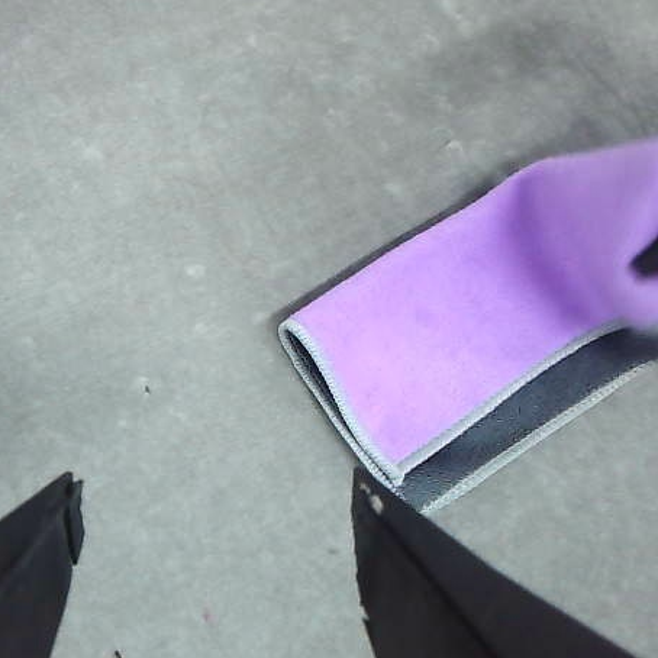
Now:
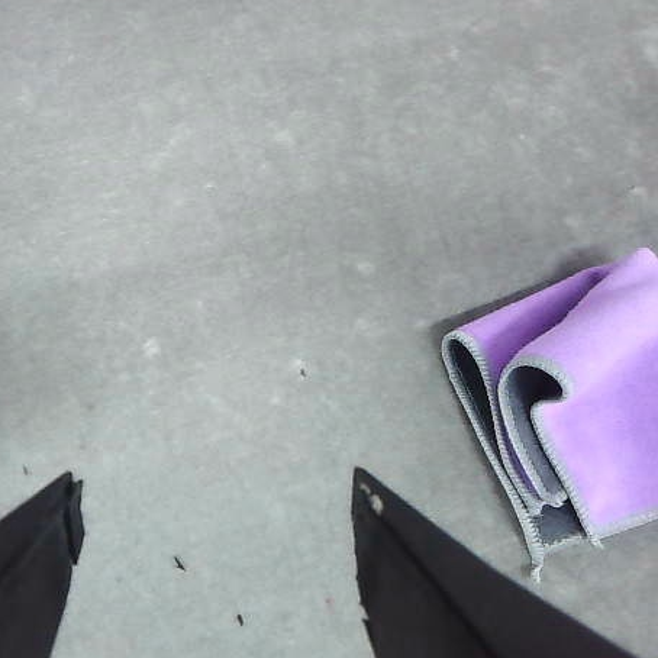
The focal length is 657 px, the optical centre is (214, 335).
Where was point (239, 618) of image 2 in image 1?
[117, 654]
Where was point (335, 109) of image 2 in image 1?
[140, 116]
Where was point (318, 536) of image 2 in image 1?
[186, 553]
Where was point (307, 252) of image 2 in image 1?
[134, 266]
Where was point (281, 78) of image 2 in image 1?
[80, 94]
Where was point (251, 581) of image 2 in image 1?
[123, 614]
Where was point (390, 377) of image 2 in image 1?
[236, 376]
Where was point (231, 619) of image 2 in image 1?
out of view
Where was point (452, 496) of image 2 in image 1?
[316, 482]
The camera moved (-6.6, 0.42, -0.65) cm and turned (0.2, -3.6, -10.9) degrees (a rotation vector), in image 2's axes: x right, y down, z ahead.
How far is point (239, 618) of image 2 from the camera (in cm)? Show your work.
Match in image 1: (117, 654)
Lens distortion: small
With the camera's turn undone = (117, 654) rotated by (-0.2, 3.6, 10.9) degrees = (100, 634)
Parallax in x = 100 - 239 = -139 px
Pixels from centre = 100 - 214 = -114 px
Depth = (focal length * move right - pixels from centre * move ahead) / parallax = (657 * (-6.6) - (-114) * (-0.65)) / (-139) = (-4336.2 - 74.1) / (-139) = -4410.3 / (-139) = 31.7 cm
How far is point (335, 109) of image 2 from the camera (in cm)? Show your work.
Match in image 1: (140, 116)
Lens distortion: small
With the camera's turn undone = (140, 116) rotated by (-0.2, 3.6, 10.9) degrees = (224, 113)
Parallax in x = 224 - 335 = -111 px
Pixels from centre = 224 - 214 = 10 px
Depth = (focal length * move right - pixels from centre * move ahead) / parallax = (657 * (-6.6) - 10 * (-0.65)) / (-111) = (-4336.2 - (-6.5)) / (-111) = -4329.7 / (-111) = 39.0 cm
